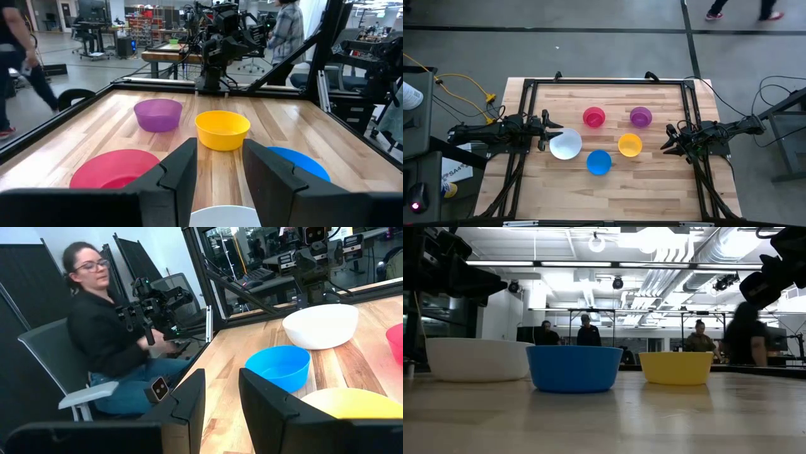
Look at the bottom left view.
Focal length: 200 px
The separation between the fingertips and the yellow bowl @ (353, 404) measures 24 cm.
